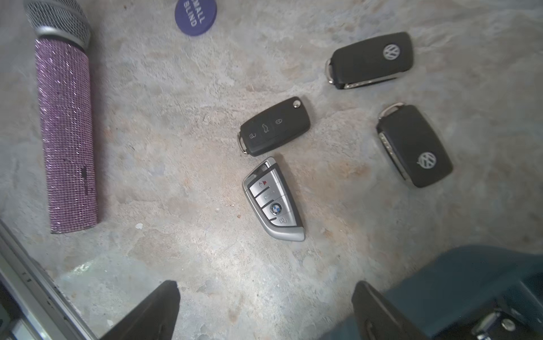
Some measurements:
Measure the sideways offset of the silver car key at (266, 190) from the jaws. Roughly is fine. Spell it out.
Right two millimetres.

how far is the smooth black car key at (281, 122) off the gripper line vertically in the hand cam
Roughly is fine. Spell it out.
Up fifty-three millimetres.

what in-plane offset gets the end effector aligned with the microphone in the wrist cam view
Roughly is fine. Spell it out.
Left two hundred twenty-five millimetres, then up one hundred forty-two millimetres.

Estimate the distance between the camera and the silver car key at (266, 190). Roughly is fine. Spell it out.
One hundred eighty-three millimetres.

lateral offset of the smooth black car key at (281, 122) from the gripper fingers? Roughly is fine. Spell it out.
Right sixteen millimetres.

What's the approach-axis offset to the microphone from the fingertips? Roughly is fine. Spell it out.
One hundred ninety-four millimetres.

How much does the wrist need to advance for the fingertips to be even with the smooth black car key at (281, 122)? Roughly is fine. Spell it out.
One hundred twenty-one millimetres.

